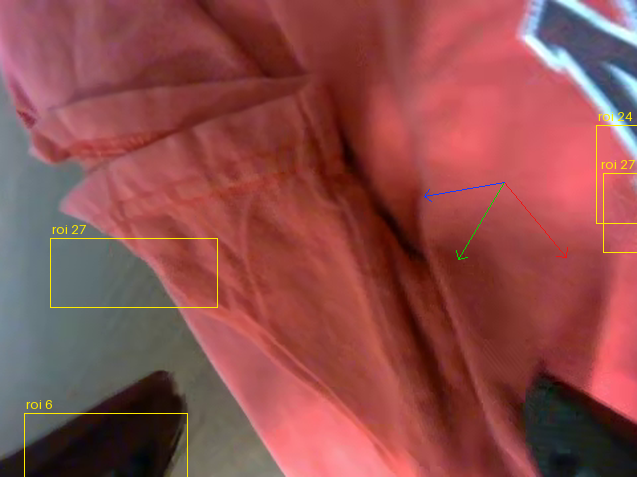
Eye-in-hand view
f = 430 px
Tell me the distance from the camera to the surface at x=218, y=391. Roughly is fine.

17 cm

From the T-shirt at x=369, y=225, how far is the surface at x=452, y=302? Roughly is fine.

3 cm

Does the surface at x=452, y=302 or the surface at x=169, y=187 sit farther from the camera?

the surface at x=169, y=187

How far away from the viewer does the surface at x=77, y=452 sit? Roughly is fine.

6 cm

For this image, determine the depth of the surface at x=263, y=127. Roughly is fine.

12 cm

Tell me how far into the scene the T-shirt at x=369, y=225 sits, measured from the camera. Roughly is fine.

12 cm

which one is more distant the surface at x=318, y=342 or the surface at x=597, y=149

the surface at x=318, y=342

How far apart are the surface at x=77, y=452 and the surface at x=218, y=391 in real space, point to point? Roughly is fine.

11 cm

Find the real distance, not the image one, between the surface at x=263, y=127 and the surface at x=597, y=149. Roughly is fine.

8 cm

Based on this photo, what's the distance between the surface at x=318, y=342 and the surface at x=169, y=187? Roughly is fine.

6 cm

